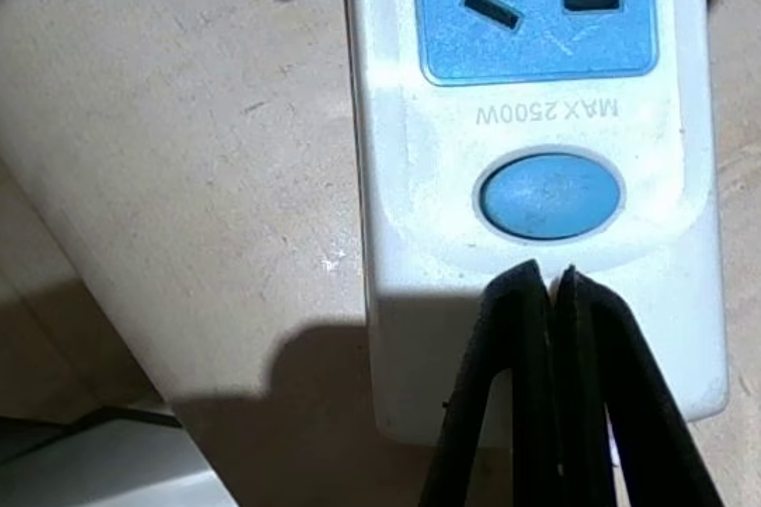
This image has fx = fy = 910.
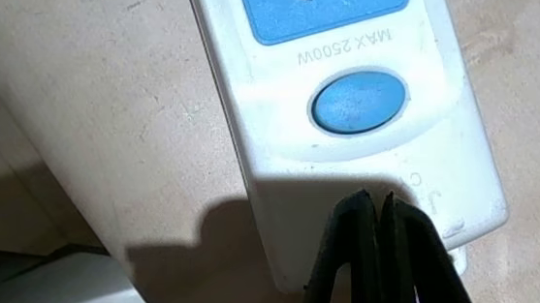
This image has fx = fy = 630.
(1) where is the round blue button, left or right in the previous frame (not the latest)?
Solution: right
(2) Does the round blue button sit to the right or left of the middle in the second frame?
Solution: right
